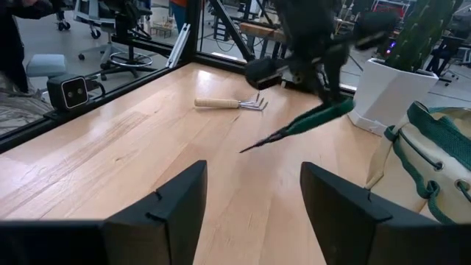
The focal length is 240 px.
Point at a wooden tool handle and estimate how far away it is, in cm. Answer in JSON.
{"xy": [202, 102], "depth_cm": 47.1}
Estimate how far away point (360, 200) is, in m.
0.07
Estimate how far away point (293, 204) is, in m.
0.30
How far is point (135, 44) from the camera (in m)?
0.79
